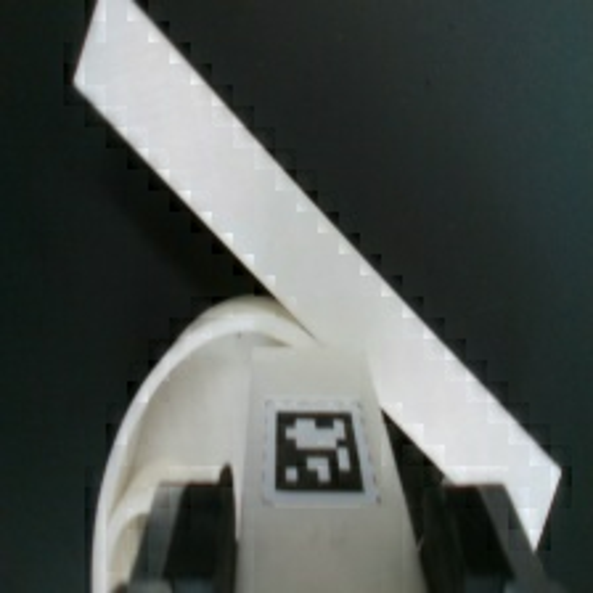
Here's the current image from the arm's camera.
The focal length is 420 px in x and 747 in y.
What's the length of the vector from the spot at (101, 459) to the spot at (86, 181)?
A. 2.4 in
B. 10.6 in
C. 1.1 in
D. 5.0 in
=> A.
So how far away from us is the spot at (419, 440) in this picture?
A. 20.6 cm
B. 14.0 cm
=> B.
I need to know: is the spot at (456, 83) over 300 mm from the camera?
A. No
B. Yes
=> A.
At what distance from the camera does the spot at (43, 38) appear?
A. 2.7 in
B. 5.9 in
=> B.
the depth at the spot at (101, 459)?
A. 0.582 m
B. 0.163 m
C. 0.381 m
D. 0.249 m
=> B.
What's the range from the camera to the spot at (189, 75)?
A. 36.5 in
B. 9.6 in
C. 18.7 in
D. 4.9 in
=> D.
